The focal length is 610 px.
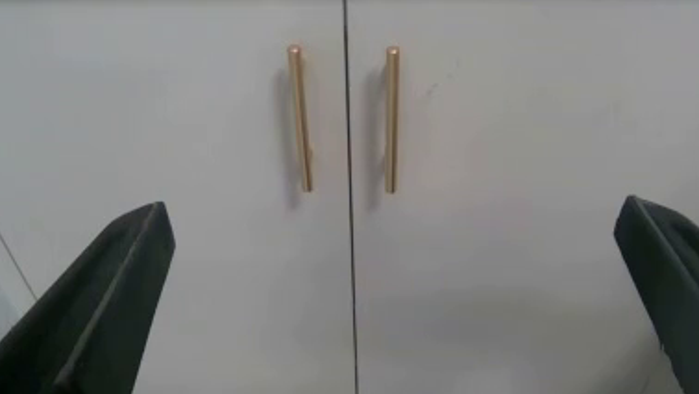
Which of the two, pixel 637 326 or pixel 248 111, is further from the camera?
pixel 637 326

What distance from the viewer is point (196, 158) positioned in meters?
0.583

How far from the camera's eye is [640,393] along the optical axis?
816mm

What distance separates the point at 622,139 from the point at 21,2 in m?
0.526

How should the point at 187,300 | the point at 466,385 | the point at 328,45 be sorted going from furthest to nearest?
the point at 466,385 > the point at 187,300 > the point at 328,45

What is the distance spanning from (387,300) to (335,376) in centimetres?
17.0

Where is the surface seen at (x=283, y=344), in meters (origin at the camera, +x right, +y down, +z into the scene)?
(-0.086, 0.190, 0.763)

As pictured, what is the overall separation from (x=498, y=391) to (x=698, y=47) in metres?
0.513

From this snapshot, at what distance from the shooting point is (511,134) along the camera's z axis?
56.0 centimetres

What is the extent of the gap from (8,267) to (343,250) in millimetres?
380

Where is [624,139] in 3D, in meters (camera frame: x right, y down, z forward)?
(0.253, -0.052, 0.562)

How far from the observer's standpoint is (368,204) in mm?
616

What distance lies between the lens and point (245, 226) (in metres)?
0.637

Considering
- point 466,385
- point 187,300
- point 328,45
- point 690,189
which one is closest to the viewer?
point 328,45

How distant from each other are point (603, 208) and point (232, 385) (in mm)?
532

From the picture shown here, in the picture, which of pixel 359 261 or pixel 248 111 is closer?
pixel 248 111

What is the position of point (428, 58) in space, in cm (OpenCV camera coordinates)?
(6.4, -11.5, 51.4)

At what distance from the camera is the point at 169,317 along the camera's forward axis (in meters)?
0.730

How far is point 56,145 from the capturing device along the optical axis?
57.6 cm

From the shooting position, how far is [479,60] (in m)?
0.515

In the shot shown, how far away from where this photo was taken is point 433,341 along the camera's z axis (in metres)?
0.754

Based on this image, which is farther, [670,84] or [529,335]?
[529,335]

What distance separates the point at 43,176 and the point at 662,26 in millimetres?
574
